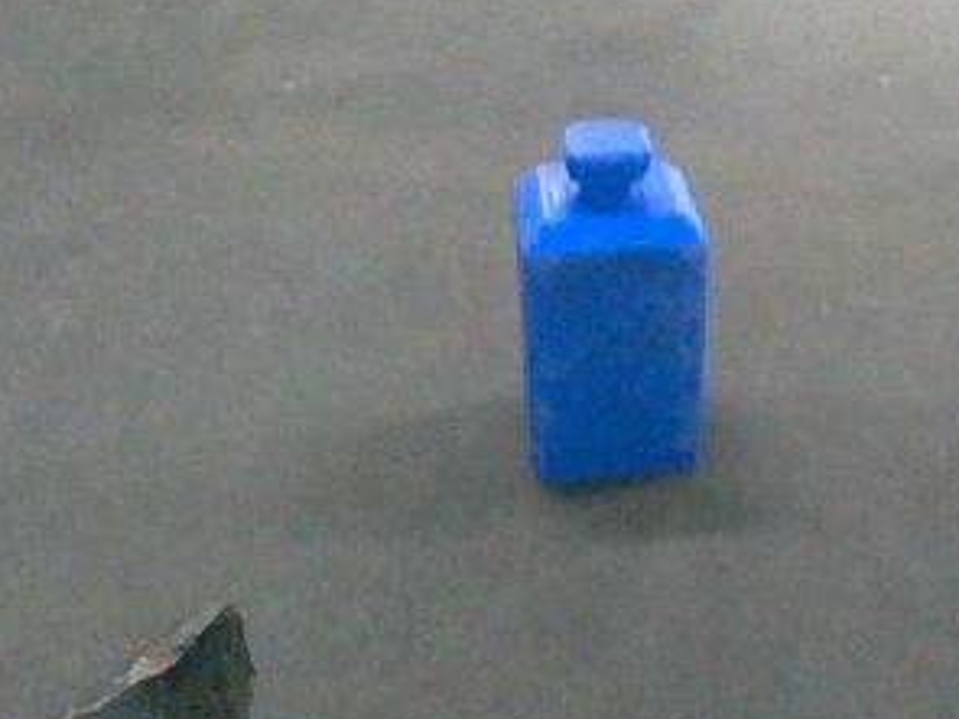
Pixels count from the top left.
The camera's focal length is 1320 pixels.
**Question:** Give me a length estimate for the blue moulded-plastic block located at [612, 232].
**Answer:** I'd put the blue moulded-plastic block located at [612, 232] at 9.6 centimetres.

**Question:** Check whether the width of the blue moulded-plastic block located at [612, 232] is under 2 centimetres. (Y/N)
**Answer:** N

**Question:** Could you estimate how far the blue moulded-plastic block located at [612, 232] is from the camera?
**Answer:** About 32.8 centimetres.

